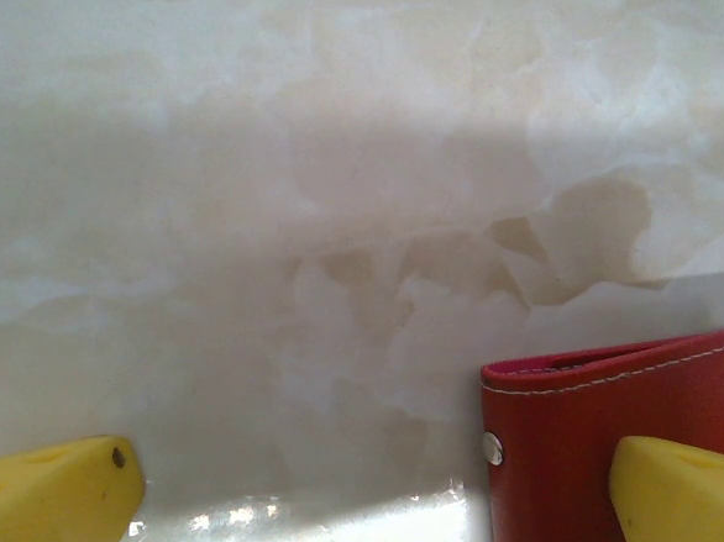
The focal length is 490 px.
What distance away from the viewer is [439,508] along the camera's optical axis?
10.6 cm

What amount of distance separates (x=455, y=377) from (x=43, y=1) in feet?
0.339

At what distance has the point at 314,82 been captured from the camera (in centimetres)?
9.4

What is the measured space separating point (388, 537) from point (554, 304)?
63mm

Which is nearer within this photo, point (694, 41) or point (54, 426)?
point (54, 426)

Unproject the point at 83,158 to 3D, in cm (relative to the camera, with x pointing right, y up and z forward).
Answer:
(-5.0, 2.0, 8.6)

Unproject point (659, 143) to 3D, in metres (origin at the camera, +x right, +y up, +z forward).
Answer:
(0.068, 0.029, 0.110)

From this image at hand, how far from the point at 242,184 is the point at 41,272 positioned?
0.128 feet

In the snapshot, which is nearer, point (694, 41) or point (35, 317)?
point (35, 317)

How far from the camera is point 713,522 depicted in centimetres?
6.9

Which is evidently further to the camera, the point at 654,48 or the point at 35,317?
the point at 654,48

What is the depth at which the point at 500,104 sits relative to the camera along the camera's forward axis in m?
0.101

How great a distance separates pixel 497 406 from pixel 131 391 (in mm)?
70

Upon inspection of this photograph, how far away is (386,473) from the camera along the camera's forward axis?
0.102 metres

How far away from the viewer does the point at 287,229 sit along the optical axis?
0.095 metres

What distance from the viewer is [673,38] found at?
10.9 cm

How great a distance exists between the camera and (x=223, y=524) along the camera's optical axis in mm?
96

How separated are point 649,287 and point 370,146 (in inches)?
2.88

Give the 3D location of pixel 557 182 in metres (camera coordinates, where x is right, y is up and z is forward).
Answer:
(0.043, 0.019, 0.105)

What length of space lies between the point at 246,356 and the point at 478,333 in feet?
0.160

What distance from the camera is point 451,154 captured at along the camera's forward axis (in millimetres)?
100
